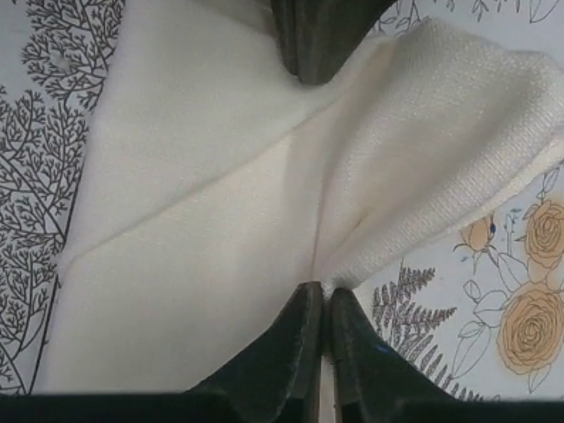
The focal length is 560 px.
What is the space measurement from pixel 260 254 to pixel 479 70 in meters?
0.079

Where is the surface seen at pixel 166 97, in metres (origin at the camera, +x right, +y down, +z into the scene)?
(-0.031, -0.031, 0.156)

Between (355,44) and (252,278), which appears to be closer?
(355,44)

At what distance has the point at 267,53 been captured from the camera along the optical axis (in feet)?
0.527

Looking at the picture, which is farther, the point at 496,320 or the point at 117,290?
the point at 496,320

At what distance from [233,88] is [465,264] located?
0.112 m

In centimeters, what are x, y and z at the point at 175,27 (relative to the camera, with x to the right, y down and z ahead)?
(-2.8, -5.0, 15.6)

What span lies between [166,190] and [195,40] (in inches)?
1.65

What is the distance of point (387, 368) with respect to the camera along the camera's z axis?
8.8 centimetres

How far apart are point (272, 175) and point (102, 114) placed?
4.9cm

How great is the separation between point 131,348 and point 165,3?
0.095 metres

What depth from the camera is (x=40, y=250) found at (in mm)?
153

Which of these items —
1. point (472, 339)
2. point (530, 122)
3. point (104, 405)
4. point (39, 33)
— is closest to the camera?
point (104, 405)

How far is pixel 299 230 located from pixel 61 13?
0.085 m

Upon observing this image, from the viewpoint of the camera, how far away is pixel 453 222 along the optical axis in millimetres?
132

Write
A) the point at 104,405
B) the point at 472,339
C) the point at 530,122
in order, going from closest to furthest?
the point at 104,405, the point at 530,122, the point at 472,339

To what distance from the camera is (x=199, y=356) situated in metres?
0.164

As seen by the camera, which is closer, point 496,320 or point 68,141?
point 68,141

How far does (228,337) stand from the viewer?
6.49 inches

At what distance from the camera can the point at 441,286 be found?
0.205 m

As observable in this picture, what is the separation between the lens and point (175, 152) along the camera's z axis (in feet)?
0.515

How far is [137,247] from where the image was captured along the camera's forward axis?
0.516 feet

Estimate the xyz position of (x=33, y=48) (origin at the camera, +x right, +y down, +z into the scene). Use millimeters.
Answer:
(-63, -41, 148)
